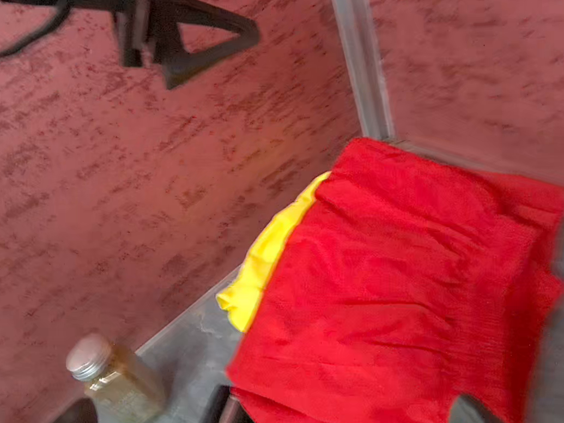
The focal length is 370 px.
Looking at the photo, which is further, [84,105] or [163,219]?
[163,219]

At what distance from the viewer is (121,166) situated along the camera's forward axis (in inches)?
18.39

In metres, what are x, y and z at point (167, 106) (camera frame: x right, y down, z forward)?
(-0.150, -0.128, 0.472)

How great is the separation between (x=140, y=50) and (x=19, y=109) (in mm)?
268

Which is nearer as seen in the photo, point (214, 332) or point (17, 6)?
point (17, 6)

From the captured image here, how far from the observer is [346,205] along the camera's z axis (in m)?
0.43

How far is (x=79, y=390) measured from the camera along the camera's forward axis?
54.3cm

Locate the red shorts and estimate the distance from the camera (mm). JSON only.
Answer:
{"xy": [392, 317], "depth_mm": 328}

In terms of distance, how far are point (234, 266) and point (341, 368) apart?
333mm

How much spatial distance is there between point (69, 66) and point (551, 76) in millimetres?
528

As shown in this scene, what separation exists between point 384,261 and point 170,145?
1.017 ft

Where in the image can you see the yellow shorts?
(270,253)

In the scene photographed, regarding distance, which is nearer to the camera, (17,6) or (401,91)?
(17,6)

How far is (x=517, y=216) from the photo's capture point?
35.8 cm

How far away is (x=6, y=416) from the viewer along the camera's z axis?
0.50 meters

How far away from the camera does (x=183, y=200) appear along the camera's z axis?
1.743 ft

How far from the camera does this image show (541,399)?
31.3cm

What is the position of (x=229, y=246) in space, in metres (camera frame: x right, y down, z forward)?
(-0.089, 0.054, 0.603)

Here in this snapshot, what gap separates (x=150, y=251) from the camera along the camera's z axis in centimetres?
53.0
